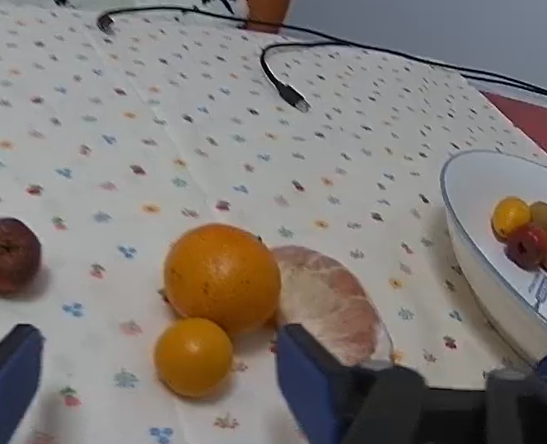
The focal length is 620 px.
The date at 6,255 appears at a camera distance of 19.3 cm.
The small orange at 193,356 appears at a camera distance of 18.6 cm.
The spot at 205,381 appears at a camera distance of 18.7 cm.
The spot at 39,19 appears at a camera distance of 41.9 cm.
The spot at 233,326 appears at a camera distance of 20.5 cm.
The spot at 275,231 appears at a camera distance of 29.2 cm.
